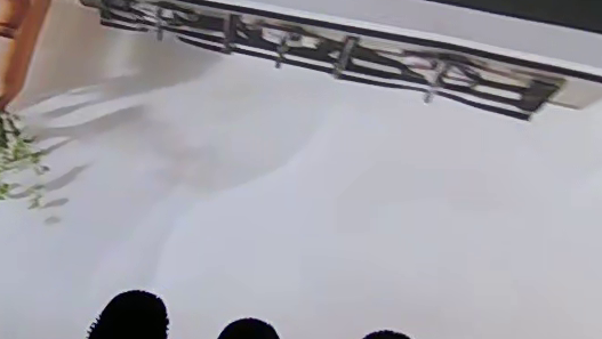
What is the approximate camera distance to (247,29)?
0.557 meters

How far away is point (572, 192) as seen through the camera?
47.2 centimetres

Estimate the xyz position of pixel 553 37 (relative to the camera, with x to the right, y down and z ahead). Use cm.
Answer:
(16.9, -9.2, 48.4)

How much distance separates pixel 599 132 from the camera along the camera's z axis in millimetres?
472

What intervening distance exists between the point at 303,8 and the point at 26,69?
32.7 centimetres

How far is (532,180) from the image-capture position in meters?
0.478

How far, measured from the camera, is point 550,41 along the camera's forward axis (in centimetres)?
48.4

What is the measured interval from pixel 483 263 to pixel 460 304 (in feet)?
0.109

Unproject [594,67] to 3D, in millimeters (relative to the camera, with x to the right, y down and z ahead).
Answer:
(192, -68, 475)

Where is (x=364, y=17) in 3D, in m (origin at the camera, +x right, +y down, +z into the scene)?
(0.046, -0.119, 0.514)

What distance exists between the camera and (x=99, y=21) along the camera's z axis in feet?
2.073

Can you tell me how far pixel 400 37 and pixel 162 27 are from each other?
0.229 meters

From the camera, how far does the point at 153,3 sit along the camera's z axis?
58.4cm

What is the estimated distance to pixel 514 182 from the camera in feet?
1.575

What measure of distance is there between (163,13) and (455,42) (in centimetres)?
26.3

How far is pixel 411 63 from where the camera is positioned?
50.8 centimetres

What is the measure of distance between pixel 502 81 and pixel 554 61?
3.5 cm
